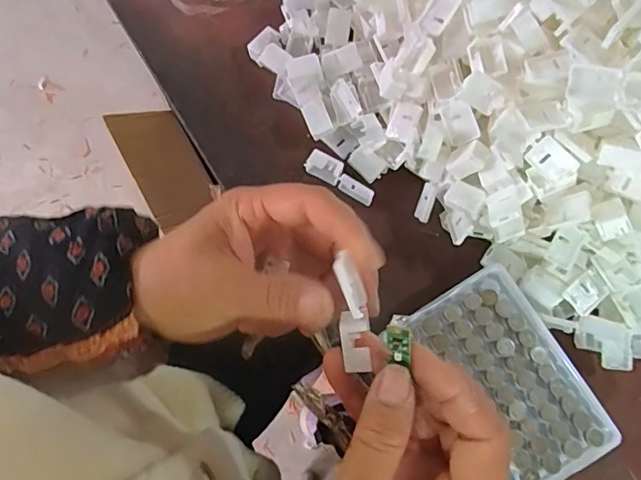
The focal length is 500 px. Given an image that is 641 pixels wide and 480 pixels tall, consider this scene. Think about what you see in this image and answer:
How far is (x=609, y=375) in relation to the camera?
34.5 centimetres

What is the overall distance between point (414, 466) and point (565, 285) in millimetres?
174

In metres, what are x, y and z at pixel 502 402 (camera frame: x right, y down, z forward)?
(0.113, 0.101, 0.307)

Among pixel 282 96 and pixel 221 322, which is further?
pixel 282 96

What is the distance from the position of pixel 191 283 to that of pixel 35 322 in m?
0.085

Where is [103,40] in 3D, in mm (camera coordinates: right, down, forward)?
(-525, -482, 1198)

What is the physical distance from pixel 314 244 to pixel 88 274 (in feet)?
0.365

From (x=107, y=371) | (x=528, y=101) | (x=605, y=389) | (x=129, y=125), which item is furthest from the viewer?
(x=129, y=125)

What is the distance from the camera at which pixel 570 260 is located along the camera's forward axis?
0.317m

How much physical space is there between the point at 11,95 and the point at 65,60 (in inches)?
6.01

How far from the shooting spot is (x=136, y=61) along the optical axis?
1184 mm

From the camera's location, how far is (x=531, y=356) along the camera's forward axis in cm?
31.4

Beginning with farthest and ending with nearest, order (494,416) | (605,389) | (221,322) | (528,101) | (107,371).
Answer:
(605,389) > (528,101) > (107,371) > (221,322) > (494,416)

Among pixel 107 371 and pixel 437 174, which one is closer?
pixel 107 371

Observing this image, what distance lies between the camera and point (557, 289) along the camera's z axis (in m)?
0.322

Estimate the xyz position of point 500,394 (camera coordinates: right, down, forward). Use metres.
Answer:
(0.112, 0.096, 0.309)

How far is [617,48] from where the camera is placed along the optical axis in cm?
28.9

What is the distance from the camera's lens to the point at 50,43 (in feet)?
4.018

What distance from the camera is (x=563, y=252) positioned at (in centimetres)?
31.9

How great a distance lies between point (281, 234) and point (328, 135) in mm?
150

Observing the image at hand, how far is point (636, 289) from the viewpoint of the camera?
1.054 ft

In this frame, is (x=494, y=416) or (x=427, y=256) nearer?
(x=494, y=416)

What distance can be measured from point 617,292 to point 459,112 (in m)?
0.157
